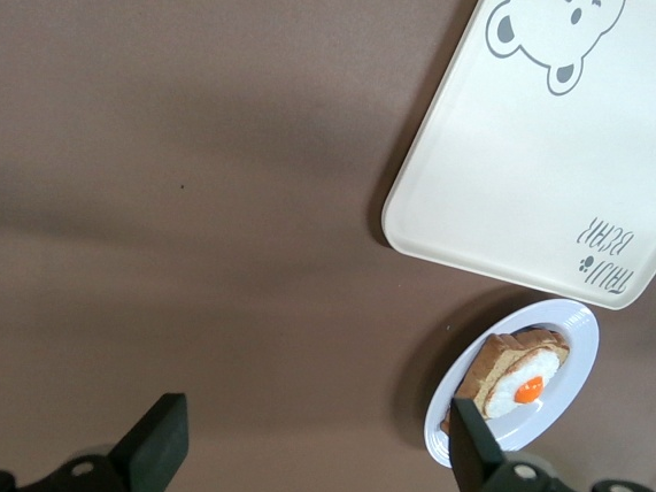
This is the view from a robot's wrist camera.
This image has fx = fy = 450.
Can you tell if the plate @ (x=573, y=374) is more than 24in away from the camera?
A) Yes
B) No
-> B) No
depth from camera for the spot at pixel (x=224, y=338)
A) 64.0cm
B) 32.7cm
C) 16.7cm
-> B) 32.7cm
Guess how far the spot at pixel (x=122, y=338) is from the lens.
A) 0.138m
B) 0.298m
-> B) 0.298m
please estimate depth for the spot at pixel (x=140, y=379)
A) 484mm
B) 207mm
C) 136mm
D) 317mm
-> D) 317mm
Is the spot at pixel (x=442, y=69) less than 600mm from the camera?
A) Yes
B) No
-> A) Yes
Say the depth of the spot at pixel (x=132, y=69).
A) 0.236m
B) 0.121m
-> A) 0.236m
